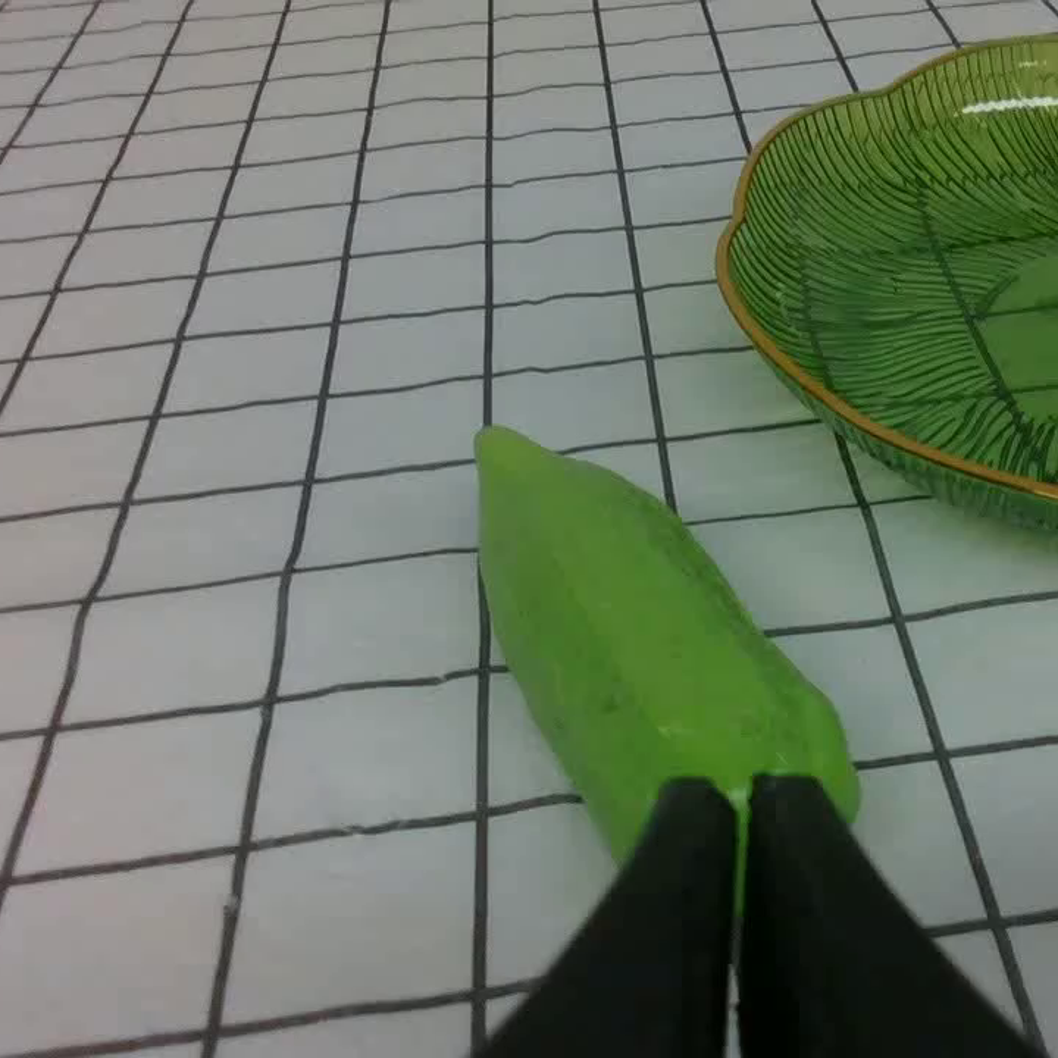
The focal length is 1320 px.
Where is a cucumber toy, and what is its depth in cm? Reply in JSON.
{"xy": [669, 695], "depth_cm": 23.1}
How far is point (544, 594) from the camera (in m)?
0.26
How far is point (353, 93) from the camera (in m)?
0.54
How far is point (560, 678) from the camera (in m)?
0.25
